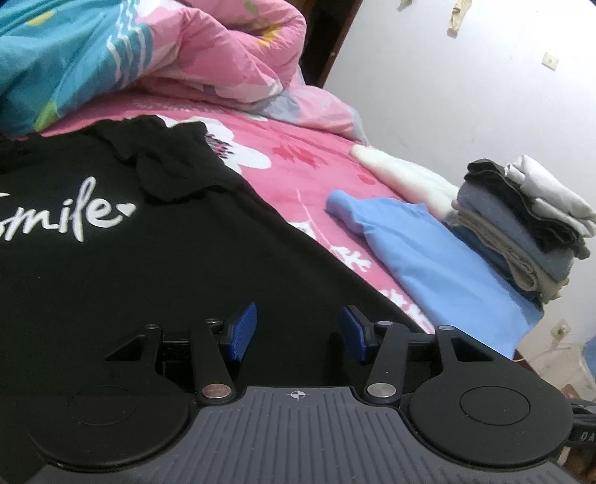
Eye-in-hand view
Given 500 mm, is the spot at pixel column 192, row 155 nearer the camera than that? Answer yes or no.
yes
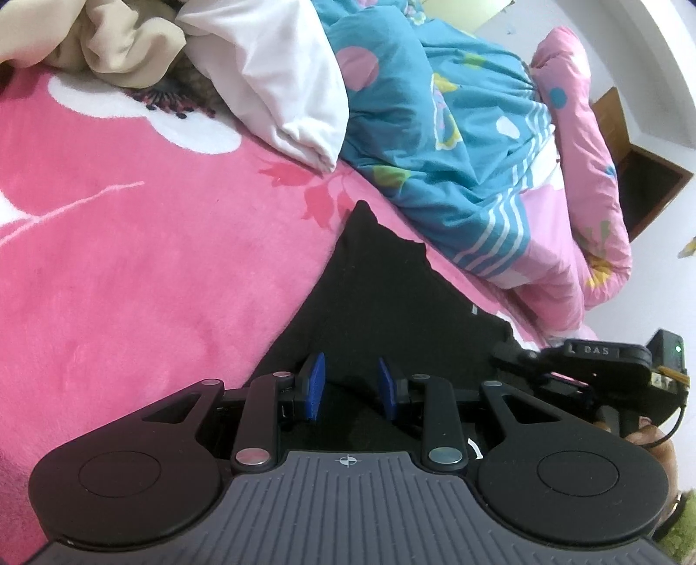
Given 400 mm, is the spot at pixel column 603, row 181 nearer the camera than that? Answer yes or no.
no
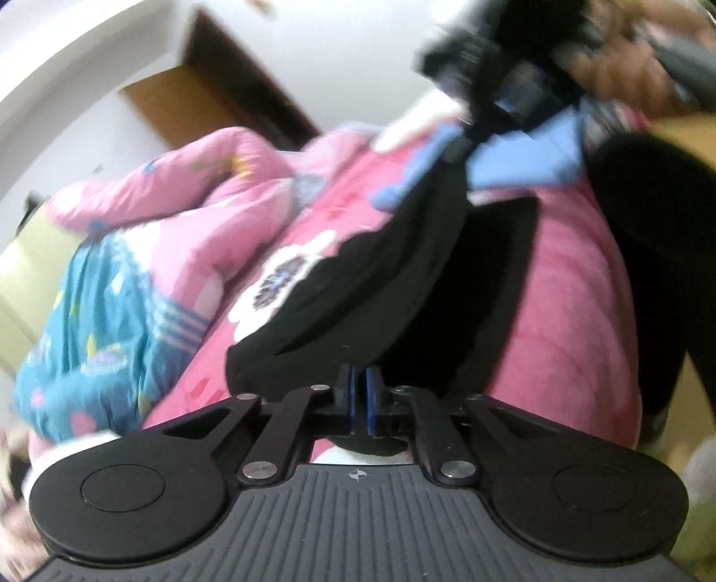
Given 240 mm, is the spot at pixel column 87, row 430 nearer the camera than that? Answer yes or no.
no
